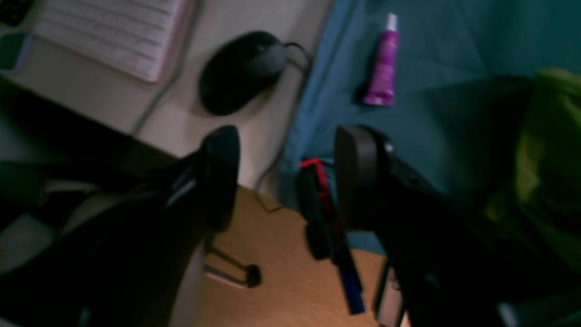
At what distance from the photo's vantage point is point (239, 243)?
1.10 metres

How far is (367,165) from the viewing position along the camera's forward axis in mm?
83

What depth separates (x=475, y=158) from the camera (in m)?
0.21

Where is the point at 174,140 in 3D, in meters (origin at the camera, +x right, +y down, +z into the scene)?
(-0.144, -0.031, 0.292)

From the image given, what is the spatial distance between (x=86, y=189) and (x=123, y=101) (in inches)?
20.60

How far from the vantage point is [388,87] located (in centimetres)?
22.9

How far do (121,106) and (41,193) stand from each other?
0.36 meters

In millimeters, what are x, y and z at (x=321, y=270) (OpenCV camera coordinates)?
(103, 418, 993)

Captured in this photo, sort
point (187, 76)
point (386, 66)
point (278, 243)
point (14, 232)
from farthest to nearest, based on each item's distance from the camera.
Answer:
point (278, 243) > point (14, 232) > point (187, 76) > point (386, 66)

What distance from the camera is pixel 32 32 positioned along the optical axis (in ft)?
1.29

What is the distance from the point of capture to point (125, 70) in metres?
0.32

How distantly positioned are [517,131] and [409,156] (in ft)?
0.29

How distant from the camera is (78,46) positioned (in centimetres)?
35.0

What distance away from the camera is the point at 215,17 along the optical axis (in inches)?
11.78

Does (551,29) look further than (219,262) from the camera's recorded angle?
No

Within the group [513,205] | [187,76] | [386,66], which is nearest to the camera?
[513,205]

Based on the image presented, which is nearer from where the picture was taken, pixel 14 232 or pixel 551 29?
pixel 551 29

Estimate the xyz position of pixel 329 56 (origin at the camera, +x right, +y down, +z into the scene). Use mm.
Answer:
(34, -109, 246)

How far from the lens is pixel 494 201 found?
0.642ft

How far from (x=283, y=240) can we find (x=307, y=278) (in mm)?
177

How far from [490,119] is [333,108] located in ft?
0.45

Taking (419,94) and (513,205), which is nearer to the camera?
(513,205)

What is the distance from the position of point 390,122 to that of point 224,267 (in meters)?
1.07
